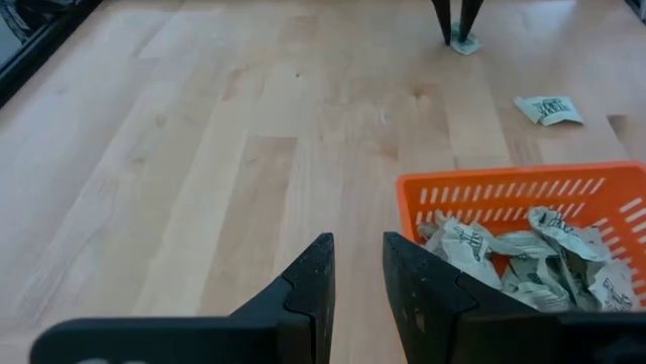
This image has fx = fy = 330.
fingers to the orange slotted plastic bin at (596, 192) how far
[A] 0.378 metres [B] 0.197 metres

[B] 0.197 metres

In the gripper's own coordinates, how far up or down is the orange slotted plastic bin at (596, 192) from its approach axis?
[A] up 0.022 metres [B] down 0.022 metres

[B] down 0.022 metres

